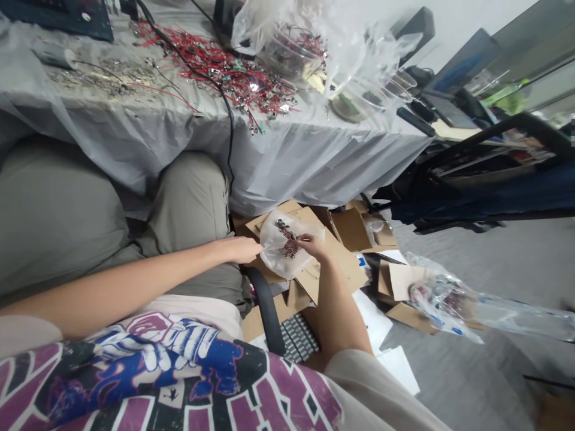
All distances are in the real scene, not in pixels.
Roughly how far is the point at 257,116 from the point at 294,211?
60.3cm

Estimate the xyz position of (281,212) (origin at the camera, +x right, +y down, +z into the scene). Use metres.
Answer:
(-0.029, -0.017, 0.844)

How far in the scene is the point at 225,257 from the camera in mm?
334

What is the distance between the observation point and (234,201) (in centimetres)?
72.0

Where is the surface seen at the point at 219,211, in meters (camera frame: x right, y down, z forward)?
(-0.158, -0.011, 0.420)

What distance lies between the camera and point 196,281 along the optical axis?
0.32 metres

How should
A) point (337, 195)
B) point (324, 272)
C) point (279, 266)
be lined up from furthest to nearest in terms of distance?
1. point (337, 195)
2. point (279, 266)
3. point (324, 272)

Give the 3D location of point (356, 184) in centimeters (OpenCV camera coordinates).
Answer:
(29.1, -17.9, 88.1)

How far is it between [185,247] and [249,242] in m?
0.14

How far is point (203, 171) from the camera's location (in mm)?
405

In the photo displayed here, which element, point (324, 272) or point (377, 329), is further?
point (377, 329)

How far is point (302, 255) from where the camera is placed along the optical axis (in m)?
0.74

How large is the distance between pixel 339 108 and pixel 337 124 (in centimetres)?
6.8

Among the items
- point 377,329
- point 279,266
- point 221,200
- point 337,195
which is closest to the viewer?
point 221,200

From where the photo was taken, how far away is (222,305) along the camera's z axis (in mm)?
330

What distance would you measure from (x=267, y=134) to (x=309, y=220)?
59.0cm

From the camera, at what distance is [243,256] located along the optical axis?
36.3 centimetres

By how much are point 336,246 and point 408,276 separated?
0.72 m

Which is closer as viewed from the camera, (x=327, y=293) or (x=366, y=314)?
(x=327, y=293)

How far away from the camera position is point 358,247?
3.728 ft

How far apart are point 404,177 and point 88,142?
119.4cm

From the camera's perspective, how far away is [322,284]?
1.662ft
